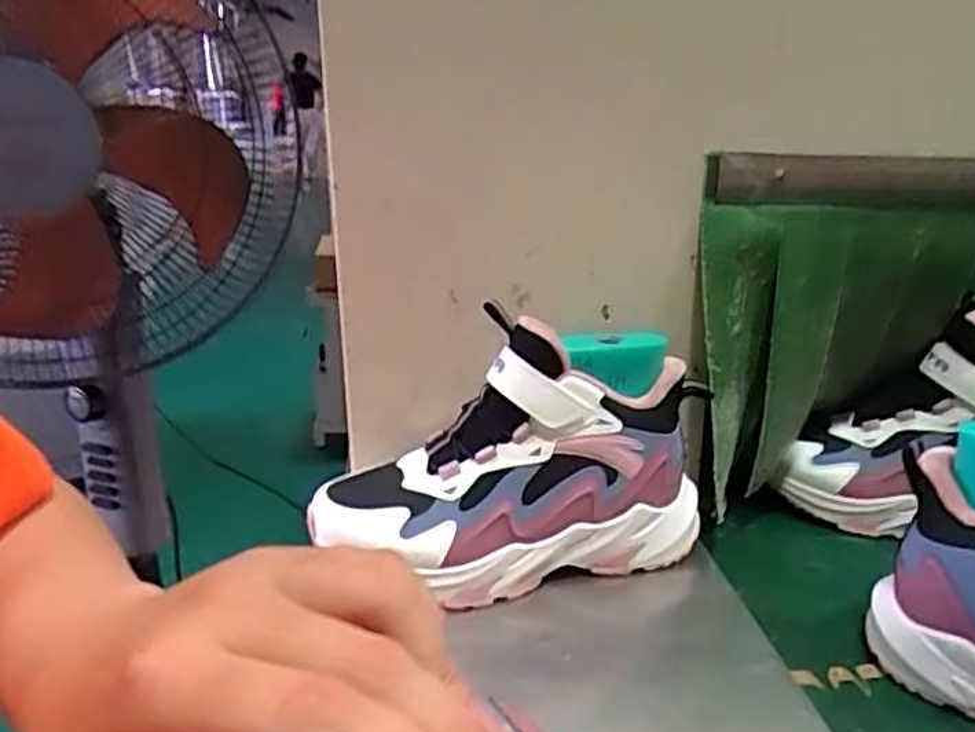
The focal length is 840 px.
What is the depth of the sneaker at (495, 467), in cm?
49.5
